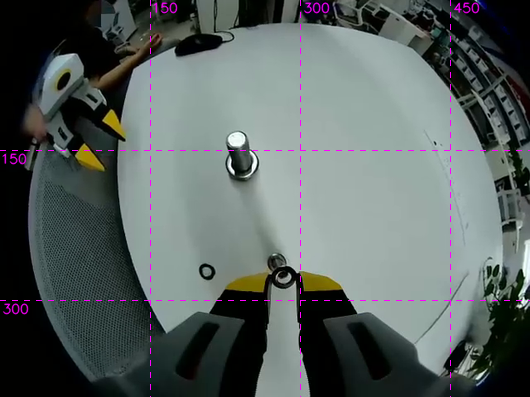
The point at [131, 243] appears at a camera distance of 0.169 meters.
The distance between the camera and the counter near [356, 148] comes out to 0.226 meters.
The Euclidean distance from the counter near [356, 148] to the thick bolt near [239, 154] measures 0.169 meters.
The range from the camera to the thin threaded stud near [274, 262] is 0.182 meters.
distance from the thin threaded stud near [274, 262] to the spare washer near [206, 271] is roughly 0.078 meters
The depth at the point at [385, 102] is 0.262 meters.
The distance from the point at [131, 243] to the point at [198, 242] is 0.108 meters.
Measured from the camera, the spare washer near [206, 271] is 0.175 meters away.
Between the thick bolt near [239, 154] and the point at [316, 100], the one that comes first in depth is the thick bolt near [239, 154].
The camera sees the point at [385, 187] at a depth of 0.217 meters.
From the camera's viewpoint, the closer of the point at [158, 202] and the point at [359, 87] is the point at [158, 202].
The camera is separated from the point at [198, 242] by 0.181 meters.
